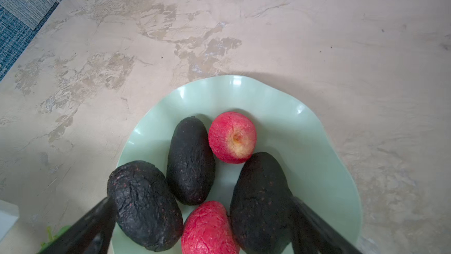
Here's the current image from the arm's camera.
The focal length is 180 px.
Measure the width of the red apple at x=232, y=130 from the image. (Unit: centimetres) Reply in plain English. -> A grasp on the red apple at x=232, y=130 requires a jaw opening of about 5.2 centimetres.
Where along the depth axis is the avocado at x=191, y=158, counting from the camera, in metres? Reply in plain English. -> The avocado at x=191, y=158 appears at a camera distance of 0.189 metres.
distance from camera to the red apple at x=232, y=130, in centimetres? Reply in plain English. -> From the viewpoint of this photo, the red apple at x=232, y=130 is 18.4 centimetres away.
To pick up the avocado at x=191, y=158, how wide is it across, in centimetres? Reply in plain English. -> The avocado at x=191, y=158 is roughly 5.4 centimetres across.
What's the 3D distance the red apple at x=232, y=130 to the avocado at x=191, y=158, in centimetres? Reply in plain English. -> Going straight from the red apple at x=232, y=130 to the avocado at x=191, y=158 covers 5.3 centimetres.
